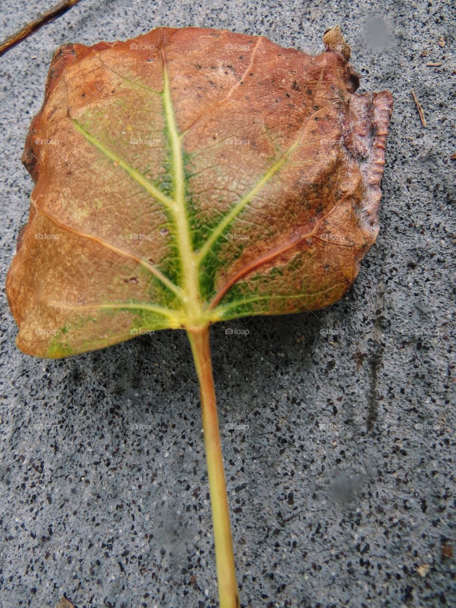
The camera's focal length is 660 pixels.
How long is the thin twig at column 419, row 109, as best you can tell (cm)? 1.1 cm
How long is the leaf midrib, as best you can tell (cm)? 6.1 cm
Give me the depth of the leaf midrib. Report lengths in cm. 13.9 cm
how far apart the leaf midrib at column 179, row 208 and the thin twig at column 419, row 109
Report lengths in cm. 8.6 cm
